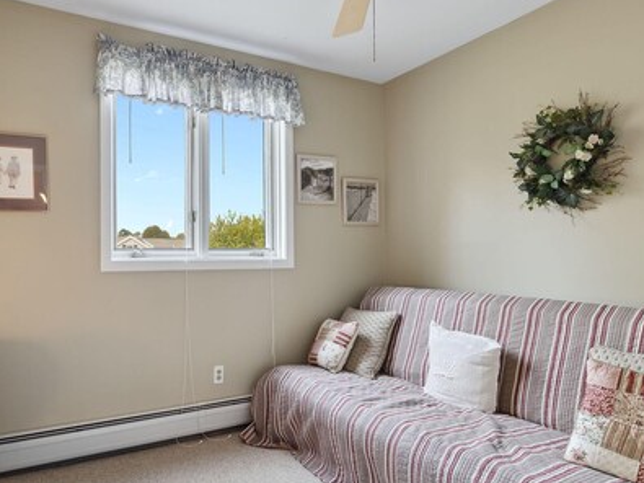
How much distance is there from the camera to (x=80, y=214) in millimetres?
2297

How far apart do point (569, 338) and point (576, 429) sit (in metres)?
0.58

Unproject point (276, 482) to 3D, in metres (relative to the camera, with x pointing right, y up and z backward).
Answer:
(-0.26, -1.29, -2.25)

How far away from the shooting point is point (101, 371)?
2.34 metres

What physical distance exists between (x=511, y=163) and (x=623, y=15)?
84 cm

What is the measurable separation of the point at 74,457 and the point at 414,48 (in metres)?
3.40

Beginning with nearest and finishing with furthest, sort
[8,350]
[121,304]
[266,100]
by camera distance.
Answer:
[8,350] < [121,304] < [266,100]

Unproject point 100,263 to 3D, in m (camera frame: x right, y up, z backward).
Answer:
(-1.32, -0.13, -2.36)

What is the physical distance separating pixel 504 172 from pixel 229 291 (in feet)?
6.24

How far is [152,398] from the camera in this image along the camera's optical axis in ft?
8.29

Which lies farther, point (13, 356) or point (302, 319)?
point (302, 319)

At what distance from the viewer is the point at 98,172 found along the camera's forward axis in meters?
2.36

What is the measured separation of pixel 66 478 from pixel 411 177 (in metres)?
3.06

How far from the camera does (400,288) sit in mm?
3297

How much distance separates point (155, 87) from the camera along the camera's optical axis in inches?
98.8

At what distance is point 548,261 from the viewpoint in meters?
2.73

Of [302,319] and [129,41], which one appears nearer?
[129,41]

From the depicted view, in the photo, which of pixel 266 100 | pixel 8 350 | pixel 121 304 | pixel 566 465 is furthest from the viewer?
pixel 266 100

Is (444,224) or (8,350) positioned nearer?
(8,350)

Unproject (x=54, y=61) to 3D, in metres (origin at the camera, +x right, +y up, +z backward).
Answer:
(-1.52, 1.03, -2.25)

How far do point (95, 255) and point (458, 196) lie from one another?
2.43m

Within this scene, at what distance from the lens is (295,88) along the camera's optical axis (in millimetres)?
3133

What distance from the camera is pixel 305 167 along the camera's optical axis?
325cm
